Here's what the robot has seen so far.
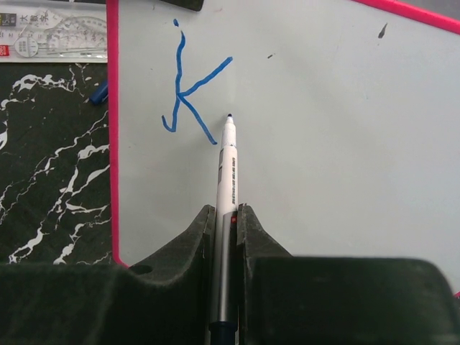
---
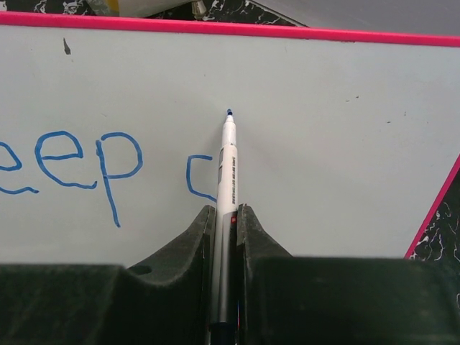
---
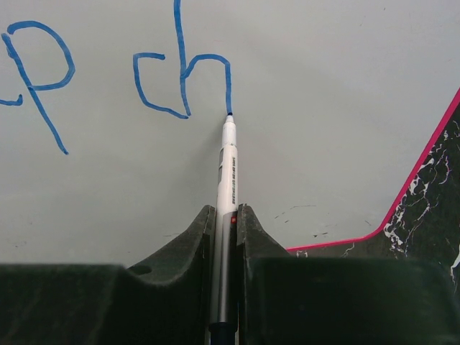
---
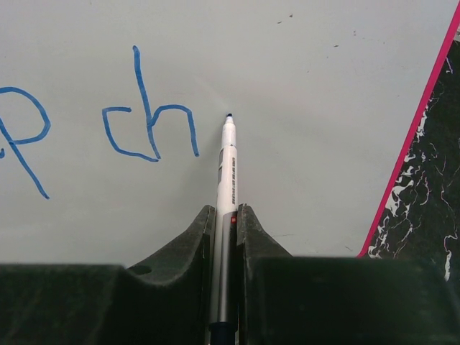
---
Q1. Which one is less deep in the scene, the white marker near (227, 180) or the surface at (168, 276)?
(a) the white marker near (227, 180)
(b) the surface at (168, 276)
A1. b

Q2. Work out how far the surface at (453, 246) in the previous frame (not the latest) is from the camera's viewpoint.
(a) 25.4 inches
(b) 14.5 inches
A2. b

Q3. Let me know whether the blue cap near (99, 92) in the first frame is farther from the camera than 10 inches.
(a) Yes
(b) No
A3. a

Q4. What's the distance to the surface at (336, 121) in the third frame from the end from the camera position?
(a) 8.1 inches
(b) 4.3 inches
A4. a

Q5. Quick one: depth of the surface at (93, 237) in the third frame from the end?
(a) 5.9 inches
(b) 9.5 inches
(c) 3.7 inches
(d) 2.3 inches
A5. b

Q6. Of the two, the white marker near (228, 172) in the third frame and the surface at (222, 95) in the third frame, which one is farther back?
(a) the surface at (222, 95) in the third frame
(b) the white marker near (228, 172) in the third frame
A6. a

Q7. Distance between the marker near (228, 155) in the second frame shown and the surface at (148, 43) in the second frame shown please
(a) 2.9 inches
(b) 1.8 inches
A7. a

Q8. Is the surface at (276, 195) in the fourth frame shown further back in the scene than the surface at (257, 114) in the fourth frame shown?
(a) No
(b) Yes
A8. b

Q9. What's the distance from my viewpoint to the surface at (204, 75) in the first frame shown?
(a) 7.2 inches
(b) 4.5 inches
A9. a

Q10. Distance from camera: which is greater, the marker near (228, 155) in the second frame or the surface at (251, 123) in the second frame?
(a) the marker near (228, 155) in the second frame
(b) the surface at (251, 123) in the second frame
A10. b

